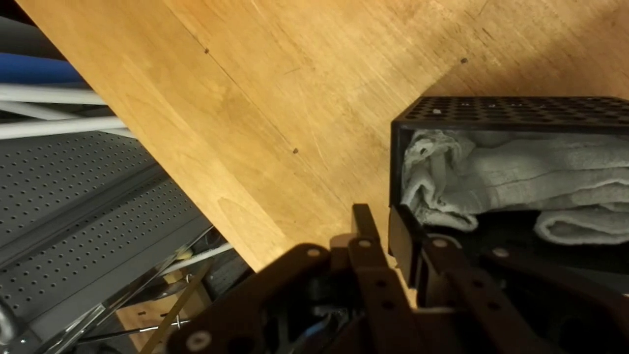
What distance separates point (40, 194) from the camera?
roughly 86.0 centimetres
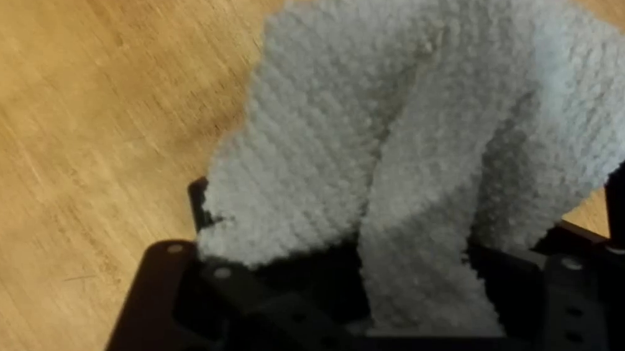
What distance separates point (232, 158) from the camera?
roughly 11.6 centimetres
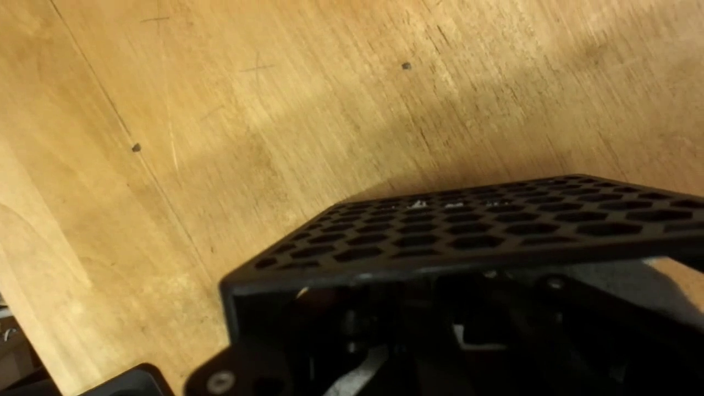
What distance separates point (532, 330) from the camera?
roughly 9.2 centimetres
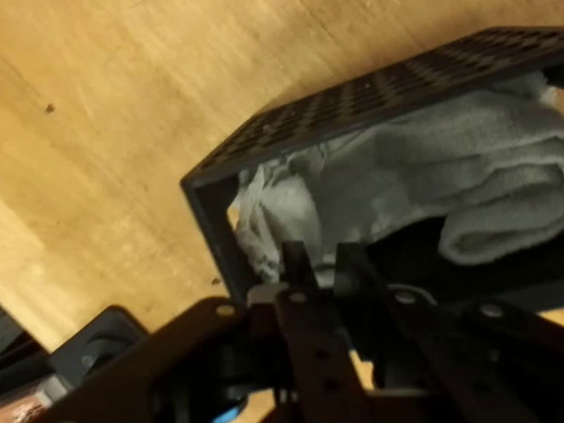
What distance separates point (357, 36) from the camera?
roughly 27.5 centimetres
